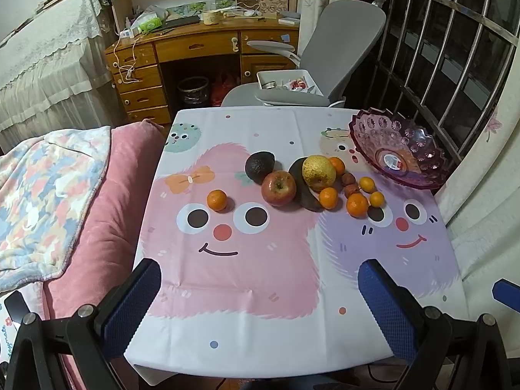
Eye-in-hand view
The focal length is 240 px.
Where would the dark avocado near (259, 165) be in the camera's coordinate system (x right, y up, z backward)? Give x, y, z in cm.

(0.4, 5.7, -45.7)

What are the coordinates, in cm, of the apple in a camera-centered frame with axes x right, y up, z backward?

(3.8, 1.0, -42.7)

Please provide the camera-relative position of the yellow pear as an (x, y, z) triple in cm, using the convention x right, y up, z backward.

(11.7, 4.3, -43.6)

